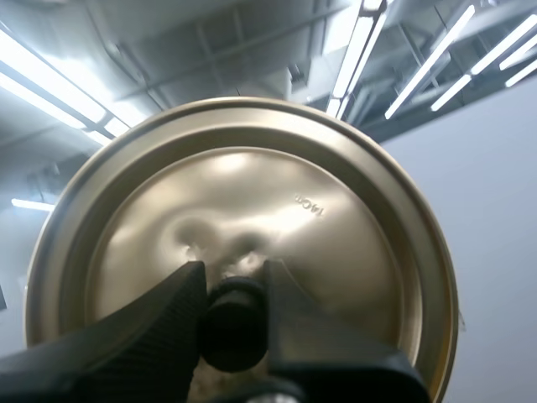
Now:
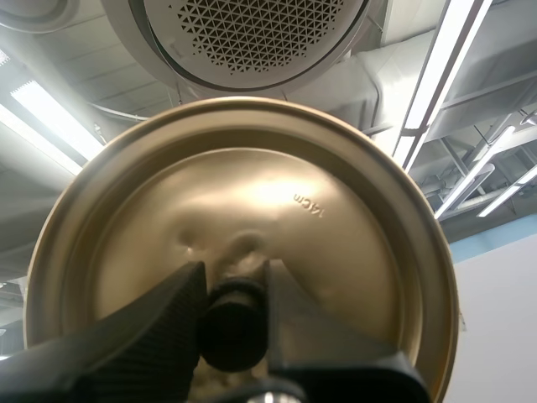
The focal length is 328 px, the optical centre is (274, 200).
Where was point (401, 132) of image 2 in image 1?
[359, 13]
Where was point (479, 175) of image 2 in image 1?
[435, 66]
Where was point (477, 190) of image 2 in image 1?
[430, 81]
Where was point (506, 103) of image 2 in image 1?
out of view
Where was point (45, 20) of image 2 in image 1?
out of view
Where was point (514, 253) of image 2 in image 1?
[465, 119]
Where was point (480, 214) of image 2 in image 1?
[432, 107]
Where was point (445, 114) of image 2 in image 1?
out of view
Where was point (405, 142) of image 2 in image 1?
[363, 25]
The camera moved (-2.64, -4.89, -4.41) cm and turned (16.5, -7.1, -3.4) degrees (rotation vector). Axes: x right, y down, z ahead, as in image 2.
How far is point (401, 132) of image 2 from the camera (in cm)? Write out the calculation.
Match in image 1: (359, 13)
Lens distortion: small
Without the rotation = (359, 13) rotated by (-16.5, 7.1, 3.4) degrees = (400, 124)
Shift in y = 124 - 132 = -8 px, too small to triangulate
Depth ≈ 219.3 cm
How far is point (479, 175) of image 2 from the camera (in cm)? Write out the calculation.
Match in image 1: (435, 66)
Lens distortion: small
Without the rotation = (435, 66) rotated by (-16.5, 7.1, 3.4) degrees = (481, 172)
Shift in y = 172 - 175 = -3 px, too small to triangulate
Depth ≈ 390.8 cm
